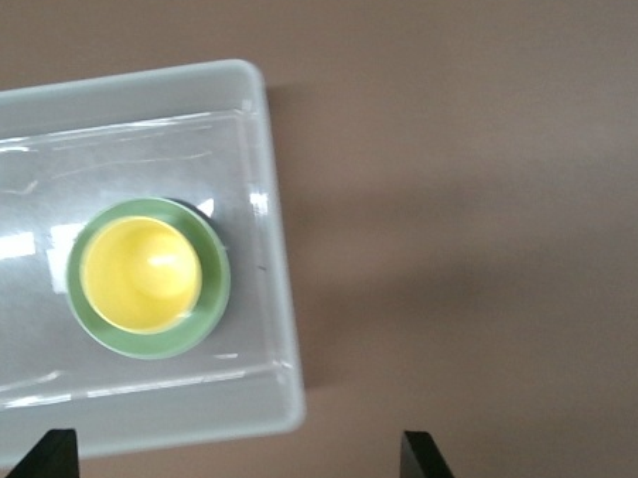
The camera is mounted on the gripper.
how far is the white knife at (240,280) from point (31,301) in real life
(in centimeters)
No white knife in view
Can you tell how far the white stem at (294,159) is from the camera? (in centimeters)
Not in this picture
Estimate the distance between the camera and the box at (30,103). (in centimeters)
34.9 centimetres
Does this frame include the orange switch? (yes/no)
No
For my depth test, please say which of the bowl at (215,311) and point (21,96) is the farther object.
The bowl at (215,311)
